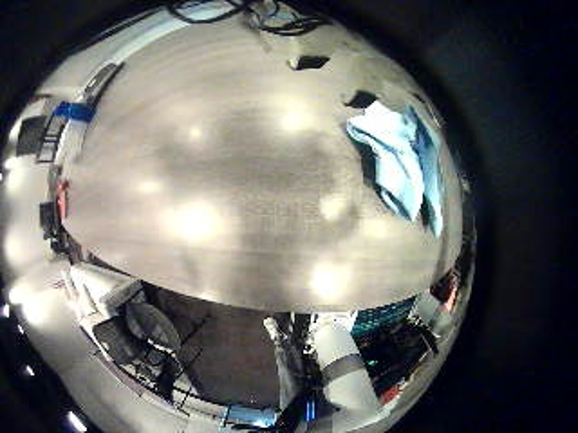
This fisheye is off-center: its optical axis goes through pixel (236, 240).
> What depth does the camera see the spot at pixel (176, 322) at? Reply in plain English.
By my estimate, the spot at pixel (176, 322) is 1418 millimeters from the camera.
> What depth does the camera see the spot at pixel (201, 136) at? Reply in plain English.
By my estimate, the spot at pixel (201, 136) is 172 millimeters from the camera.
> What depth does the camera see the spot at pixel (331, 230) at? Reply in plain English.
By my estimate, the spot at pixel (331, 230) is 160 millimeters from the camera.
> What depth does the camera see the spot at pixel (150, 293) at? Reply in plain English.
By my estimate, the spot at pixel (150, 293) is 1406 millimeters from the camera.
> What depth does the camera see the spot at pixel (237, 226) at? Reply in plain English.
By my estimate, the spot at pixel (237, 226) is 189 millimeters from the camera.
